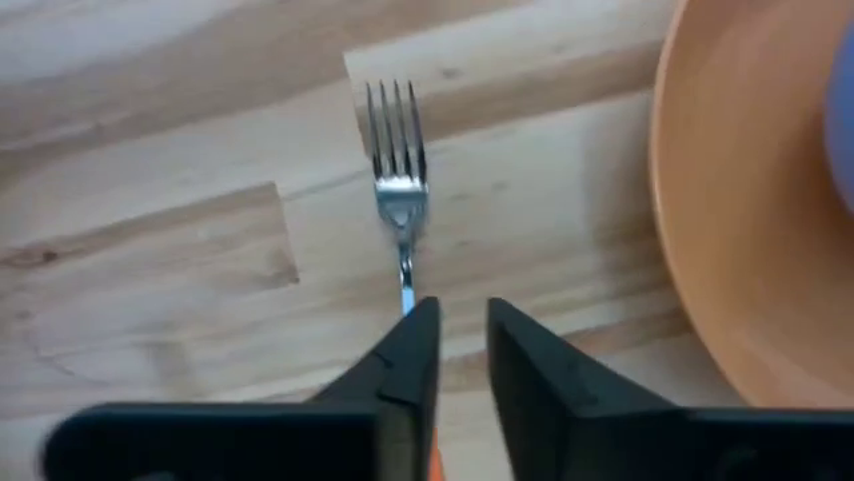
i need the depth for the fork at (395,142)
(Unit: mm) A rough figure will do. 181 millimeters
i need the depth for the bowl at (751,214)
(Unit: mm) A rough figure will do. 173 millimeters
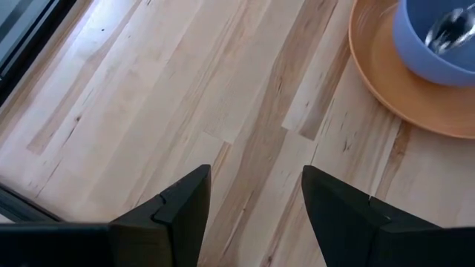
i need the depth for the plate at (431,104)
(Unit: mm) A rough figure will do. 303 millimeters
i need the depth for the bowl at (447,70)
(Unit: mm) A rough figure will do. 238 millimeters
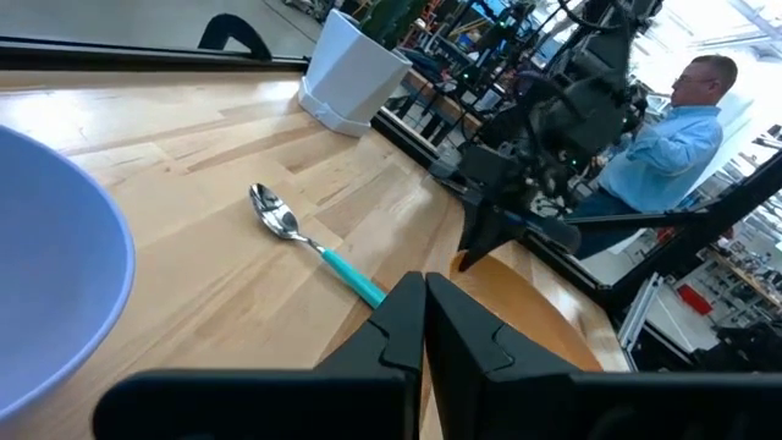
i need the depth for the bowl at (66,242)
(Unit: mm) A rough figure will do. 169 millimeters
i need the depth for the teal-handled metal spoon at (273,212)
(Unit: mm) A rough figure will do. 348 millimeters
